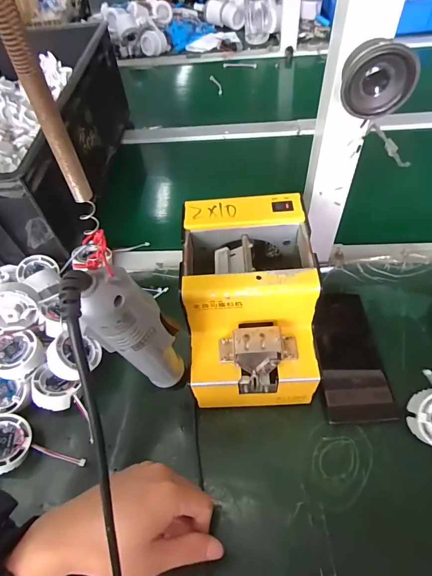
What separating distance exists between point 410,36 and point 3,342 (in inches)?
44.75

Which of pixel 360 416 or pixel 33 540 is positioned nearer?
pixel 33 540

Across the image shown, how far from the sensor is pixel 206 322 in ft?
1.175

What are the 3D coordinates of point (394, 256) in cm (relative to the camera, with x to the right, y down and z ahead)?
(24.4, -4.2, 48.7)

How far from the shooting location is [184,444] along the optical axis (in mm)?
377

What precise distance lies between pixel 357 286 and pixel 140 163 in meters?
0.642

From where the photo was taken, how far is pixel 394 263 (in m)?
0.473

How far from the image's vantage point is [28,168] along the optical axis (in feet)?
1.359

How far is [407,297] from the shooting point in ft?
1.503

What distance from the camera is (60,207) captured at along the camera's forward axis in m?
0.489

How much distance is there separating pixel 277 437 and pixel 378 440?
0.102 m

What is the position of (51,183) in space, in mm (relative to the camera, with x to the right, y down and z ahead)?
(-211, -135, 459)

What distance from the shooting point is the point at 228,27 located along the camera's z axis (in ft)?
3.253

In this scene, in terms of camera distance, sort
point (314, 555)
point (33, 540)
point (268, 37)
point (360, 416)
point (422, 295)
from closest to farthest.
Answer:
point (33, 540) → point (314, 555) → point (360, 416) → point (422, 295) → point (268, 37)

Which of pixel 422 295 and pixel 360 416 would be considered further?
pixel 422 295

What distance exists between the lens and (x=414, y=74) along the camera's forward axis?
0.271m

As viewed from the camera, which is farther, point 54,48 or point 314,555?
point 54,48

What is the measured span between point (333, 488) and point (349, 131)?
341mm

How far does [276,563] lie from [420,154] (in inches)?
35.19

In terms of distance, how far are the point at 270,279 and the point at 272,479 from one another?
0.648ft

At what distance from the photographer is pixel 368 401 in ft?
1.249

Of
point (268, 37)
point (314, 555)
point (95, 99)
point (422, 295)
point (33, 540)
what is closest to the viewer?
point (33, 540)

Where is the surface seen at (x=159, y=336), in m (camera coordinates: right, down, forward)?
(-0.040, 0.034, 0.256)
